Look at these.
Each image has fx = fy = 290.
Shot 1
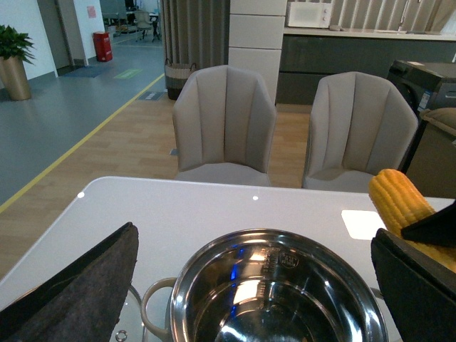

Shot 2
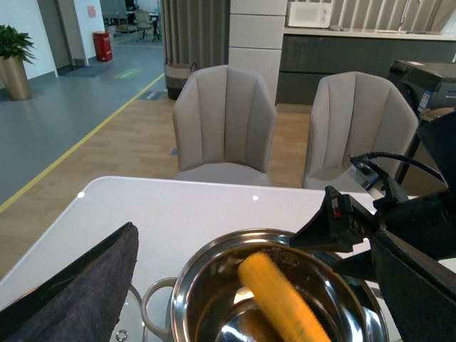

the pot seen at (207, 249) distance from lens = 389 mm
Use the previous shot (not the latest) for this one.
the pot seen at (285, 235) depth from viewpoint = 418 mm
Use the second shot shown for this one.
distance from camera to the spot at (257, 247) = 412 mm
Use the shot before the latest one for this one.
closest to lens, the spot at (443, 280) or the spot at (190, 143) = the spot at (443, 280)
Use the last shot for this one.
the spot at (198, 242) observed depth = 606 mm
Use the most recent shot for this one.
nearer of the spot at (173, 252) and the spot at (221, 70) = the spot at (173, 252)
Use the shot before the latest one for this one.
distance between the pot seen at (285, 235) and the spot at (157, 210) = 374 mm
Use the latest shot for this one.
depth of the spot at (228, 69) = 1292 mm
